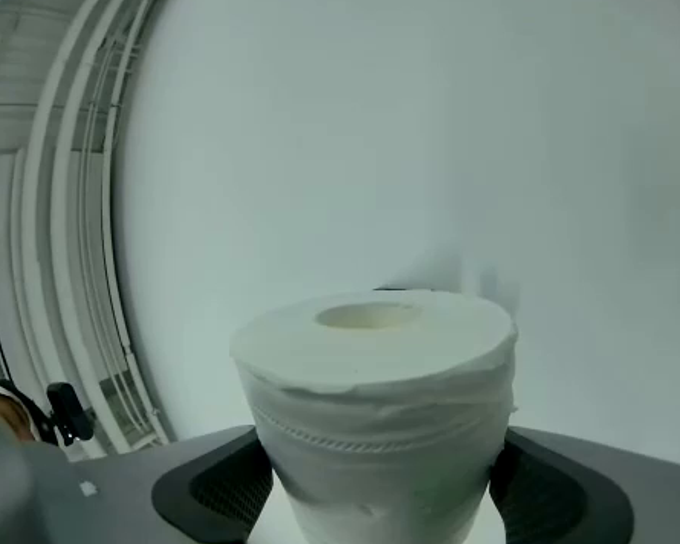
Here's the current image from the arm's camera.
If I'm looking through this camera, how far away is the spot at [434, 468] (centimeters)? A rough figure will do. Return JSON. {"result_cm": 5}
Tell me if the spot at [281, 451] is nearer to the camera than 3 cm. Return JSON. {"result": false}
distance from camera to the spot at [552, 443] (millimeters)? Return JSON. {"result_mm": 46}
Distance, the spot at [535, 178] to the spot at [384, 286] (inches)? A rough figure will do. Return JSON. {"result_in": 11}
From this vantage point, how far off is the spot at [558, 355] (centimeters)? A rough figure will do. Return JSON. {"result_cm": 24}
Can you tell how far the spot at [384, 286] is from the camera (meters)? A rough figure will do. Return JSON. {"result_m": 0.35}
